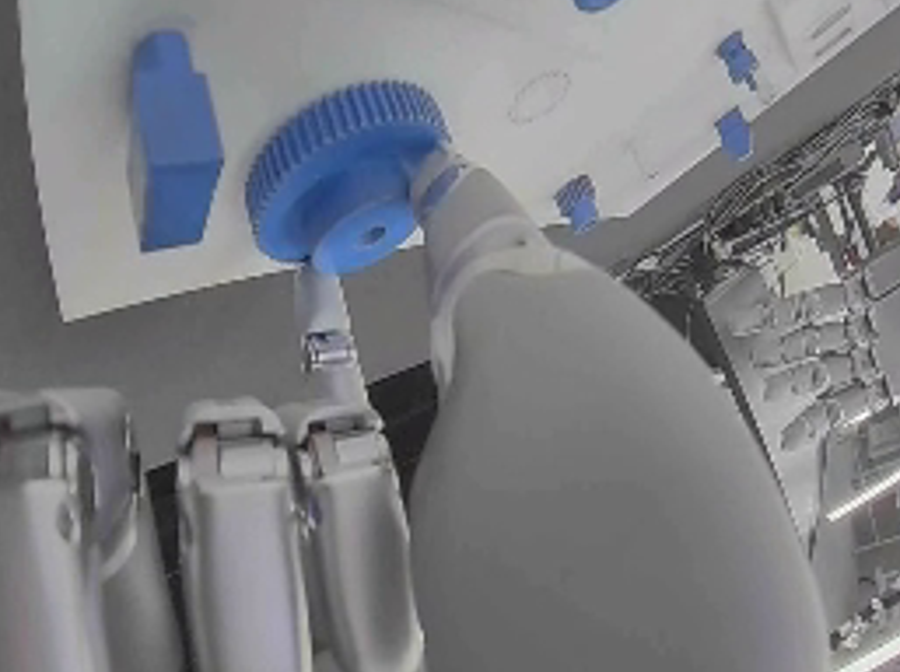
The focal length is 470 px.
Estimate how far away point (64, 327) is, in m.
0.135
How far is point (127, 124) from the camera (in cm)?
8.2
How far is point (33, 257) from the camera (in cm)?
10.0
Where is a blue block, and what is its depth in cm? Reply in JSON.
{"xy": [173, 124], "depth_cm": 6.6}
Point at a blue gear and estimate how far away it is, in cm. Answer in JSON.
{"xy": [330, 190], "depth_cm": 12.5}
